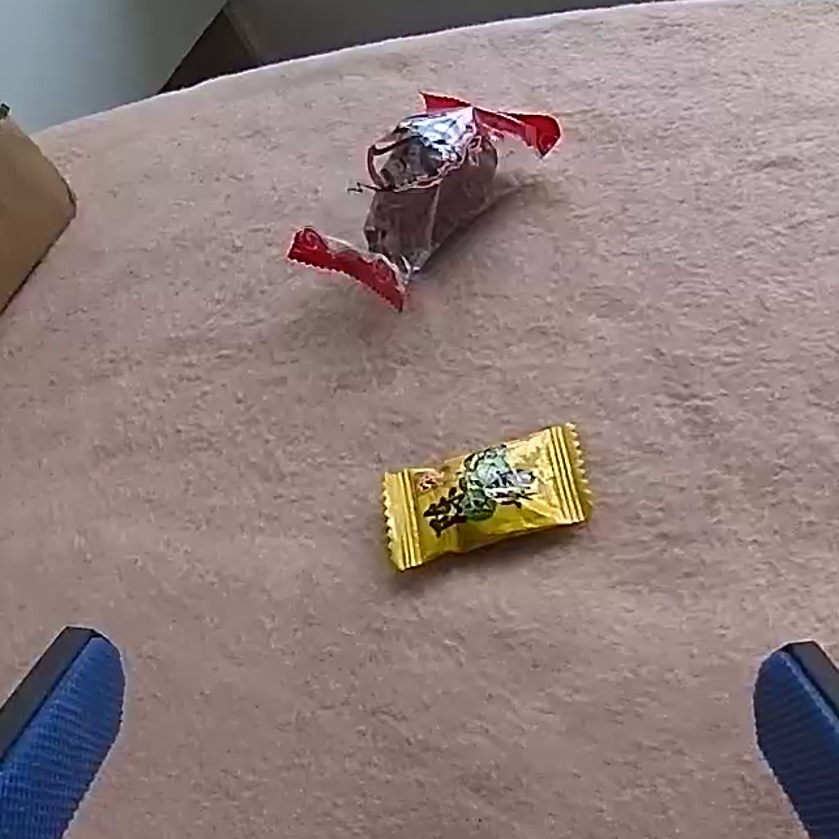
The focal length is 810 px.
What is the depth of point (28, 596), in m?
0.228
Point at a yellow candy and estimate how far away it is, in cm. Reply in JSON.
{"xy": [523, 484], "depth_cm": 18.5}
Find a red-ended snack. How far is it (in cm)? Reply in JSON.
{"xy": [436, 179], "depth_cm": 22.1}
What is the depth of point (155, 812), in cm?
17.3
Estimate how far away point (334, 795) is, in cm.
16.2
